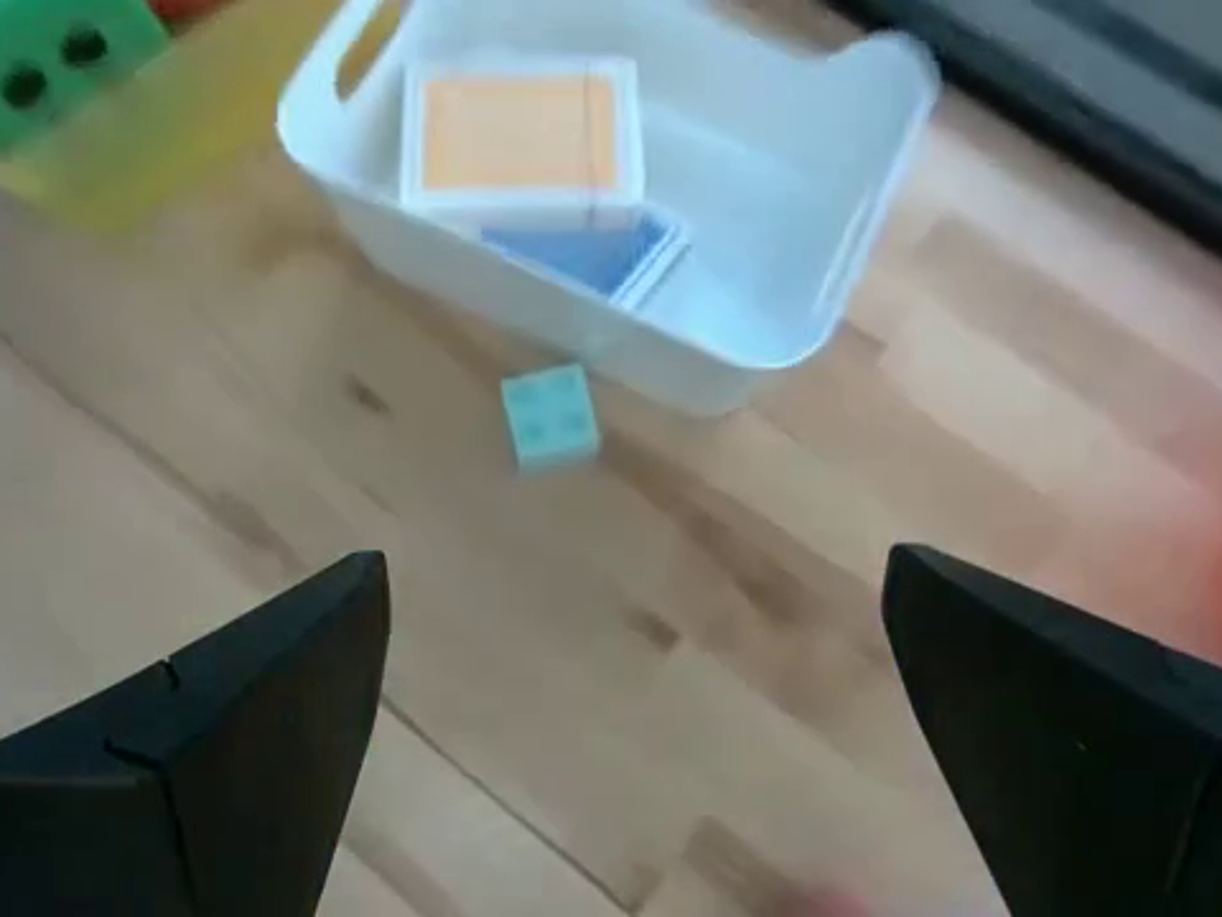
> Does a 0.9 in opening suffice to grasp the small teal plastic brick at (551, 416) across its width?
no
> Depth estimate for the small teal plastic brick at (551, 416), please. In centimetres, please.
31.1 cm
